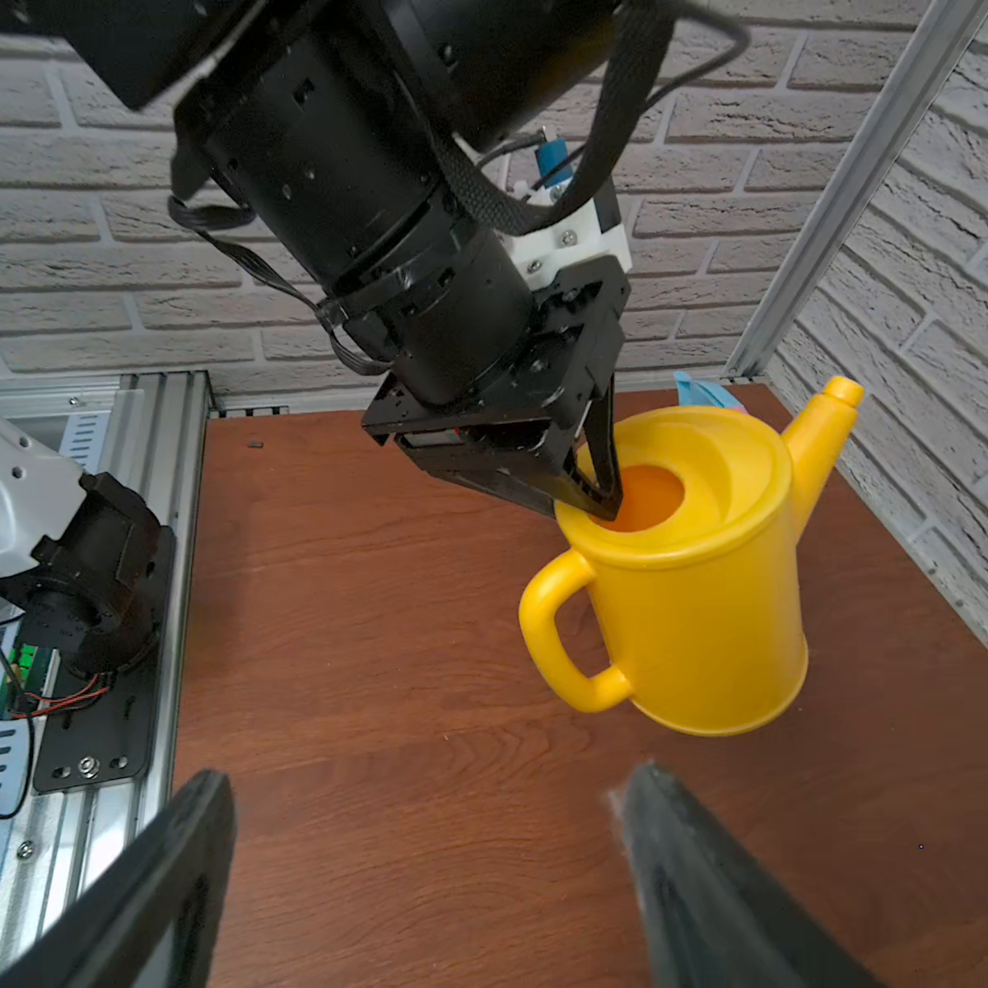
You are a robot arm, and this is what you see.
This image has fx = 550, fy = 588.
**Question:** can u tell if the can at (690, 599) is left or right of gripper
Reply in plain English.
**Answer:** To center on the can at (690, 599), the arm must translate right.

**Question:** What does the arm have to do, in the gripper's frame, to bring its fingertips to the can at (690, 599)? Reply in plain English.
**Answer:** In the tool frame, the offset from the fingertips to the can at (690, 599) is 96 mm to the right, 43 mm down and 110 mm forward.

